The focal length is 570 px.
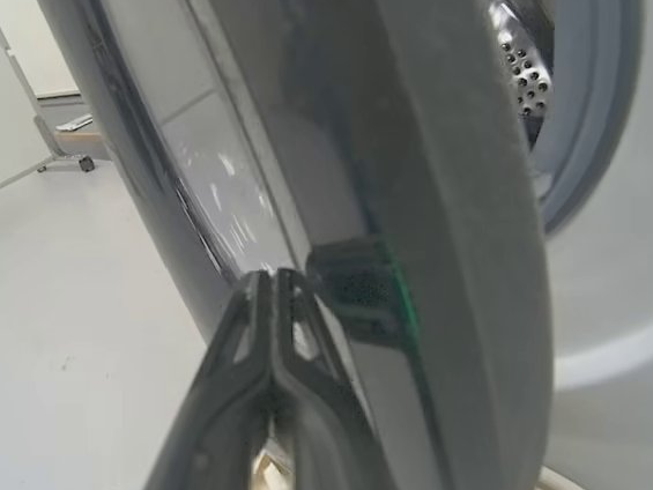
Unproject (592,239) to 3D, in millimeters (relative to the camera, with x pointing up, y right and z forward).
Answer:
(3, 136, 304)

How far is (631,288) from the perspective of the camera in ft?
0.997

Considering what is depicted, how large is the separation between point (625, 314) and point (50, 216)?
168.5 cm

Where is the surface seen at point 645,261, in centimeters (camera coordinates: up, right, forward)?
(-0.8, 15.6, 29.1)

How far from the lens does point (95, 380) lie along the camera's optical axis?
95.2cm

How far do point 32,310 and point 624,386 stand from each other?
1.197 metres

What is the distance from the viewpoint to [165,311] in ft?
3.554

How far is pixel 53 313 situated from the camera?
1177mm

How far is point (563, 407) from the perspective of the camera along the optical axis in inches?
14.21

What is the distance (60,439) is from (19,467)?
67 mm

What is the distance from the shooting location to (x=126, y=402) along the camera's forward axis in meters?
0.887

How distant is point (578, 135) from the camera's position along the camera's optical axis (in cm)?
27.2

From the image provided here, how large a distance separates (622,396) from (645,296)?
2.46 inches

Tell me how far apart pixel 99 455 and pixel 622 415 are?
706mm

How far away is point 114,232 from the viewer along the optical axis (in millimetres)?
1458

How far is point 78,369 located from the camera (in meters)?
0.992

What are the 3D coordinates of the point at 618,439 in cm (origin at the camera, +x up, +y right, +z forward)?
(-11.1, 16.7, 34.6)

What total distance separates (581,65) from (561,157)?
1.94 inches
